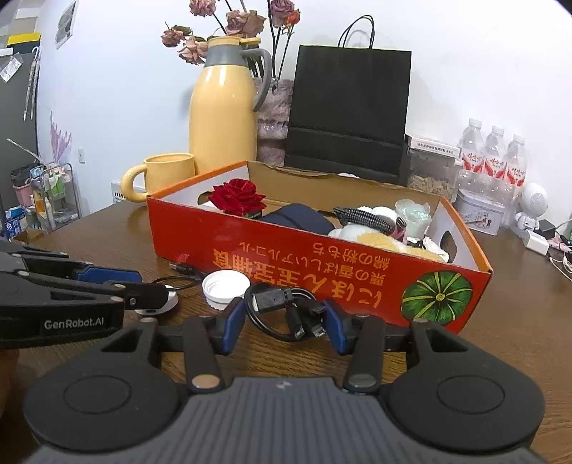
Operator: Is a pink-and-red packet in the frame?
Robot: No.
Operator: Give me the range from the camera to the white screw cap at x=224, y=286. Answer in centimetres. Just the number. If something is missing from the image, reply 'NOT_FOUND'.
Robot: 22.3
